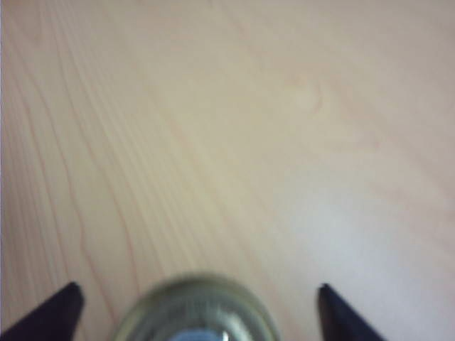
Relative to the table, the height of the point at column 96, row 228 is 0.0 in.
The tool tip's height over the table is 3.4 in.
